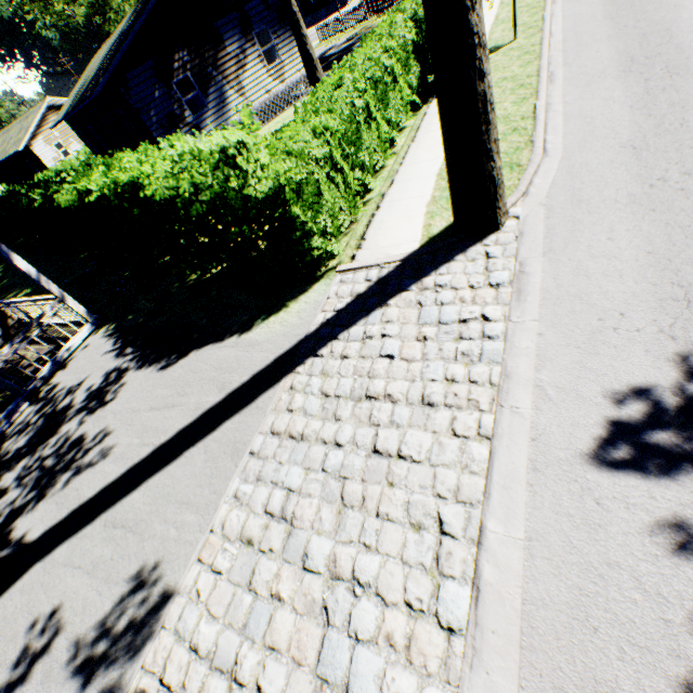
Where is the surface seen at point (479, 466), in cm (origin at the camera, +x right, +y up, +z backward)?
(143, -129, -373)

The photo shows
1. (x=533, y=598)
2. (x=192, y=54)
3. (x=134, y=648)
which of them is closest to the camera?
(x=533, y=598)

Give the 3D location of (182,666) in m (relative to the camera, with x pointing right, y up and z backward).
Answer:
(-1.70, -3.32, -3.59)

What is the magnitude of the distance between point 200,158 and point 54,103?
47.0 meters

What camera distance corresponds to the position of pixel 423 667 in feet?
9.43

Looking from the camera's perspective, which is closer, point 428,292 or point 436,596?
point 436,596

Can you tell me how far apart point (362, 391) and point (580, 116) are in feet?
25.8

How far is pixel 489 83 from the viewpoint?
475cm

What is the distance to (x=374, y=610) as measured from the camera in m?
3.23

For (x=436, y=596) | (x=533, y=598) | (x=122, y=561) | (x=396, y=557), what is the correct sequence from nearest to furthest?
(x=533, y=598)
(x=436, y=596)
(x=396, y=557)
(x=122, y=561)

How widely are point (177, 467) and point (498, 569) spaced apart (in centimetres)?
465

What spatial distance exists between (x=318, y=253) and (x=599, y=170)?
5192 mm

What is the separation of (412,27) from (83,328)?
1419cm

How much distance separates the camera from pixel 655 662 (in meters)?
2.46

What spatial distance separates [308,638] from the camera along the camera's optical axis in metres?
3.29

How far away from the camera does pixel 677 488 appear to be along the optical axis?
3010 mm

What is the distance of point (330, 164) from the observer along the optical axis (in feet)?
23.8

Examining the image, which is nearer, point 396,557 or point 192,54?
point 396,557

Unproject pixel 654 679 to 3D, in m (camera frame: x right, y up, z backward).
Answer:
(2.15, -2.33, -2.42)

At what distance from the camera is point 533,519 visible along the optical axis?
326 cm

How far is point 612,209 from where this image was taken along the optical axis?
17.7 feet

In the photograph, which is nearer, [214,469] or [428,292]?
[214,469]

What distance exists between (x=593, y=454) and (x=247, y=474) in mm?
4131
